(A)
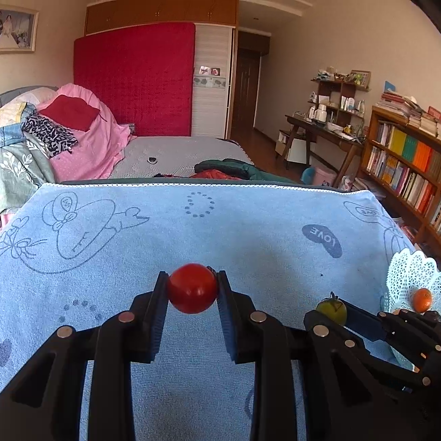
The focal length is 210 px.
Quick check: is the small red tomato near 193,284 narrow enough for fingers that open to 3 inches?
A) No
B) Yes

B)

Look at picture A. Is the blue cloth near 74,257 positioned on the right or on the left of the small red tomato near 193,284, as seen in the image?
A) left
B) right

A)

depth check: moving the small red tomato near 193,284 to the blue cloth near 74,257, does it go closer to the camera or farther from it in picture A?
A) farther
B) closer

A)

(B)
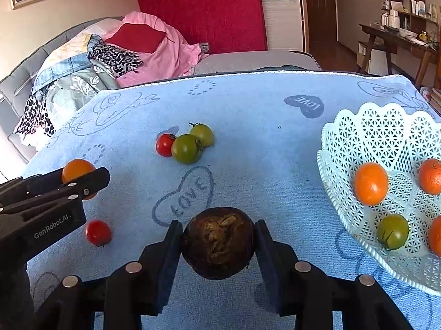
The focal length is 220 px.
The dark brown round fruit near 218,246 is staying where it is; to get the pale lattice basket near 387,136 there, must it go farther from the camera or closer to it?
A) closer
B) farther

A)

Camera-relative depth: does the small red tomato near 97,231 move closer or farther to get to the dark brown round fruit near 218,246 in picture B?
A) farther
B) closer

B)

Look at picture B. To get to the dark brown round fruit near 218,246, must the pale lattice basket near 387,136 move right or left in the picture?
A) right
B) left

B)

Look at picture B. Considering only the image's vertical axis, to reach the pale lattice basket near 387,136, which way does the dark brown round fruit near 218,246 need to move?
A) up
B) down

A)

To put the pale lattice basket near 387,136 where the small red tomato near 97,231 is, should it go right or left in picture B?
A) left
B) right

A)

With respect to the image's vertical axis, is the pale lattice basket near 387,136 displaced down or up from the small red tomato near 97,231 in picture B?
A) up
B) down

A)

